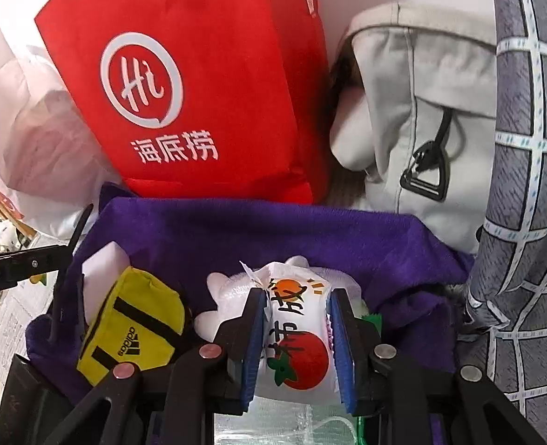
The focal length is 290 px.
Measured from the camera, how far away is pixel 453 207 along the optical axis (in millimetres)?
165

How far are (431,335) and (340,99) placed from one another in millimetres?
187

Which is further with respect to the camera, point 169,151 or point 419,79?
point 169,151

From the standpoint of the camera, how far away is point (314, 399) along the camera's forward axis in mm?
96

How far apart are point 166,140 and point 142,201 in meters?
0.093

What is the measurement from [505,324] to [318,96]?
0.206 metres

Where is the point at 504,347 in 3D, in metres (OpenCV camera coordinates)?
(0.139, 0.078, 0.120)

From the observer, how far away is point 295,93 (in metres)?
0.176

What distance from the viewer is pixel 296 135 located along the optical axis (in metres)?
0.192

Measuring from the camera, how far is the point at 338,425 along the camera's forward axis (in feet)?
0.351

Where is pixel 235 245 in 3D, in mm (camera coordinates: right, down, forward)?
(-34, 21, 253)

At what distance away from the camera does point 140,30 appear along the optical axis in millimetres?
149

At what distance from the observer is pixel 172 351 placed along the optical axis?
0.184 meters

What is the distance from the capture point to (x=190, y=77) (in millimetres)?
172

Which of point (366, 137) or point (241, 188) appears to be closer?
point (366, 137)

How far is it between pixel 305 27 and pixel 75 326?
336mm

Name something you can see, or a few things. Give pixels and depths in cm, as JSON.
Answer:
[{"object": "white persimmon-printed snack packet", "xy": [299, 336], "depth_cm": 11.0}]

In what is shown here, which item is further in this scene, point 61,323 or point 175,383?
point 61,323
